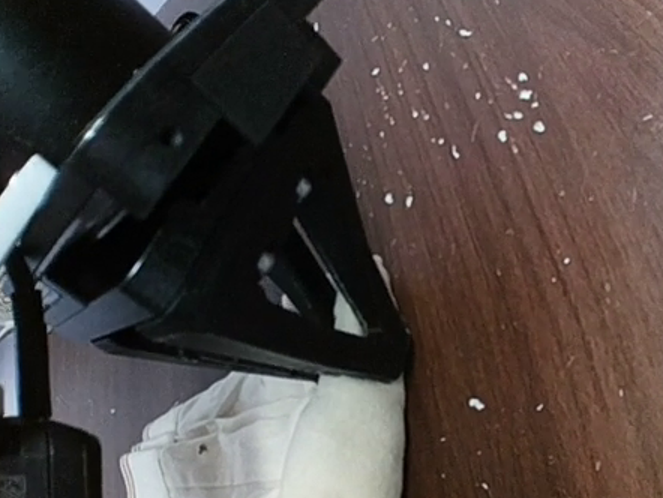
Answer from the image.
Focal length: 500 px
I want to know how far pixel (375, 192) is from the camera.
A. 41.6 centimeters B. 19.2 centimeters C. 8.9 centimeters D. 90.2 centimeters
B.
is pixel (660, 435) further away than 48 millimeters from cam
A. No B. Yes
B.
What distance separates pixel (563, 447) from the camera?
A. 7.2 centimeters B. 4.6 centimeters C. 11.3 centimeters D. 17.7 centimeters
C.
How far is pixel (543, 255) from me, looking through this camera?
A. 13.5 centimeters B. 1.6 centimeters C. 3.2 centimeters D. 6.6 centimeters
A.
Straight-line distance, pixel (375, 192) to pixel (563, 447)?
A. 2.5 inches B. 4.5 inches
B.
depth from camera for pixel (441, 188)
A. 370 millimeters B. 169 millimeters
B.
